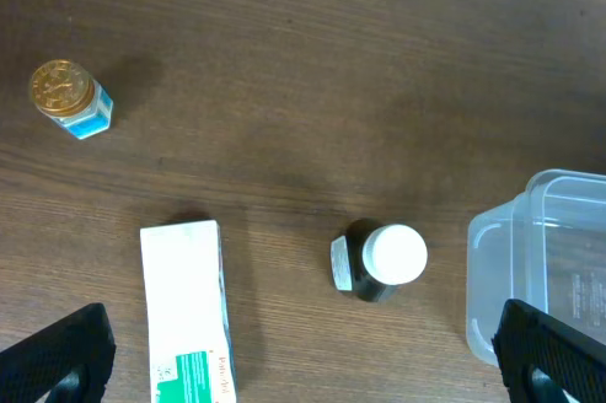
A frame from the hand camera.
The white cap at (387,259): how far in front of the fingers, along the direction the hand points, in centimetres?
approx. 9.2 centimetres
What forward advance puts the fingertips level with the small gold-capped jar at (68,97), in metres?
approx. 0.193 metres
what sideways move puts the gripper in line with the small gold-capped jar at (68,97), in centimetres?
16.1 centimetres left
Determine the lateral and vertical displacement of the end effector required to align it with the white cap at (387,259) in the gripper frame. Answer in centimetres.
4.0 centimetres right and 5.1 centimetres down
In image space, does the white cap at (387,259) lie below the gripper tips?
no
